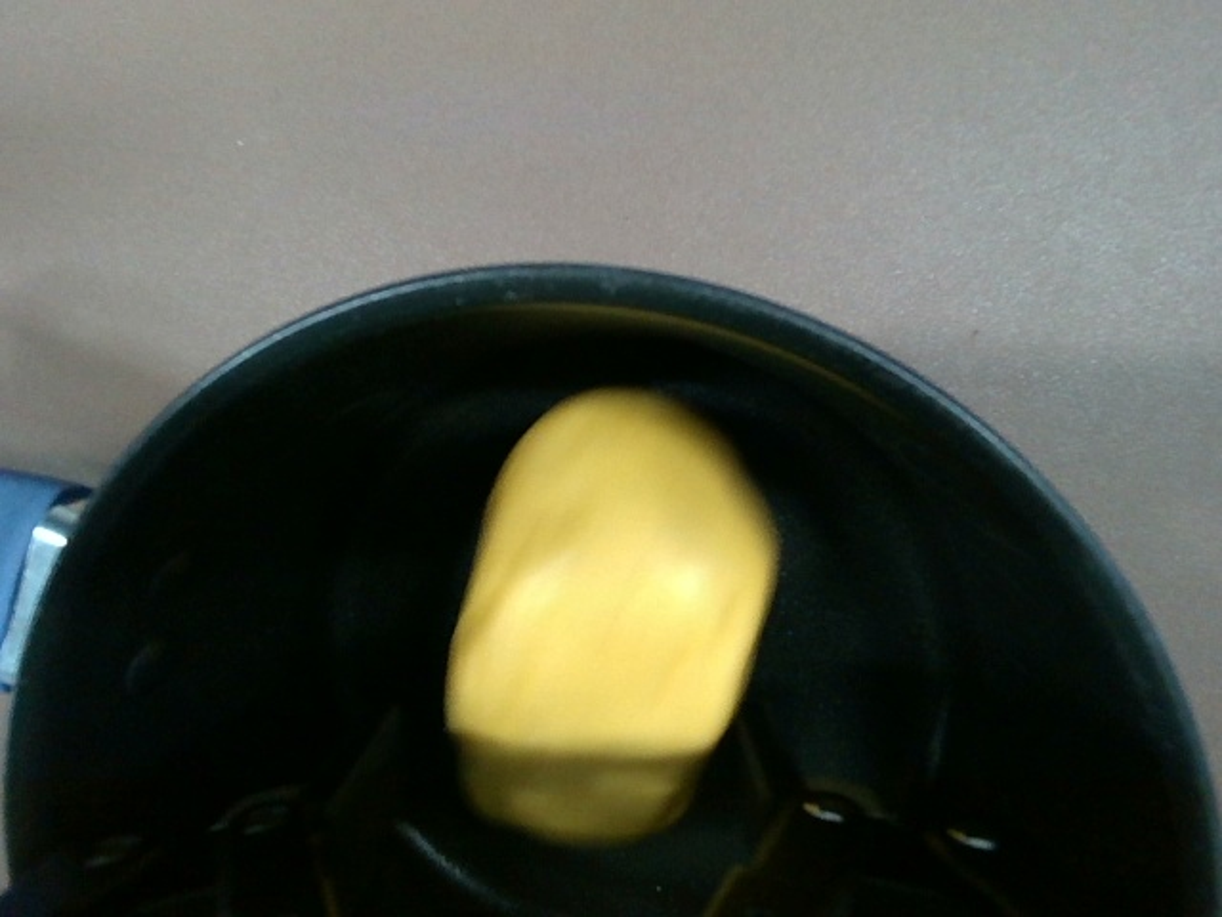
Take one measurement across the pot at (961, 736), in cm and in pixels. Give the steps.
Real span: about 15.8 cm
Edges: (21, 589), (1130, 592)
Span in the image = sqrt((1130 - 21)^2 + (592 - 589)^2) = 1109 px
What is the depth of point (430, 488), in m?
0.167
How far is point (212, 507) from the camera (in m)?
0.118
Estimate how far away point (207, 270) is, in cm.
18.9
